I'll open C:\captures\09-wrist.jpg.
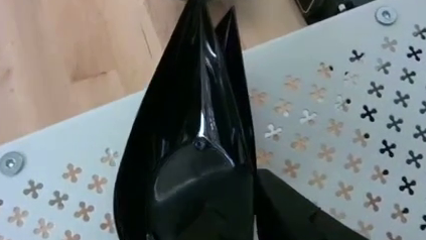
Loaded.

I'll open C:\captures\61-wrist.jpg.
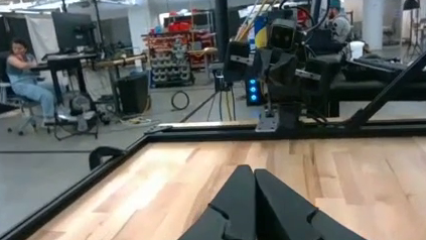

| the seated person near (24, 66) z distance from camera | 4.065 metres. |
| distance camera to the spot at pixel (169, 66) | 5.145 metres. |
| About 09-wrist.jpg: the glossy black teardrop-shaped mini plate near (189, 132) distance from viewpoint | 0.117 metres. |
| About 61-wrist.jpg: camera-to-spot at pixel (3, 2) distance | 4.947 metres. |
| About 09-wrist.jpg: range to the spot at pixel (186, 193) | 0.116 metres. |
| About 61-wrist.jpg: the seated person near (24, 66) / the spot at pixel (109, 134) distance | 1.358 metres. |
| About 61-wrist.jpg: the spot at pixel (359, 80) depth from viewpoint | 1.080 metres. |
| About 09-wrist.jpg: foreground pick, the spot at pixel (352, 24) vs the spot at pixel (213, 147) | The spot at pixel (213, 147). |
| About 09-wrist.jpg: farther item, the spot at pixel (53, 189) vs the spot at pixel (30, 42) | The spot at pixel (30, 42). |
